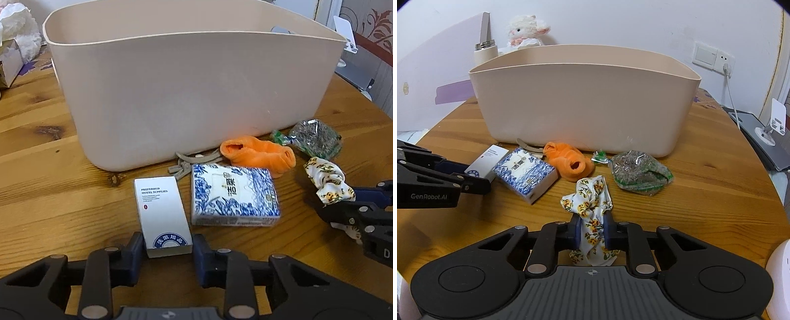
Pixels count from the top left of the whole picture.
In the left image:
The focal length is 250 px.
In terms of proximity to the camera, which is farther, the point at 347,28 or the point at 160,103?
the point at 347,28

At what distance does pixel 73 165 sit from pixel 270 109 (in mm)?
189

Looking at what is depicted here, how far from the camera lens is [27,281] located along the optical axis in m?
0.069

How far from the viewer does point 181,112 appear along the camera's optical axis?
17.7cm

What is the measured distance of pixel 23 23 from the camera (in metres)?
0.345

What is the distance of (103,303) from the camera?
0.194 feet

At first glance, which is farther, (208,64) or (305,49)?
(305,49)

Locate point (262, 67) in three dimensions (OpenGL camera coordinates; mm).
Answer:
(51, 70, -177)

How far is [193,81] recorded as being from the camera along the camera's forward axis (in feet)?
0.528

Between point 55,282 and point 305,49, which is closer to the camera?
point 55,282

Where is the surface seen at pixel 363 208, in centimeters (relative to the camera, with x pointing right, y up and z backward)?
(11.9, -3.1, -14.6)

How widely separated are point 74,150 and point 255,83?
0.177m

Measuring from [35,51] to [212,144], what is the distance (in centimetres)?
43.5

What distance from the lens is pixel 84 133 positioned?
17.1 centimetres

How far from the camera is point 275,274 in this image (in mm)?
84

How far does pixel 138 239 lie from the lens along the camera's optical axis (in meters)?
0.132

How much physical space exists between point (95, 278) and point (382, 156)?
36.1 cm
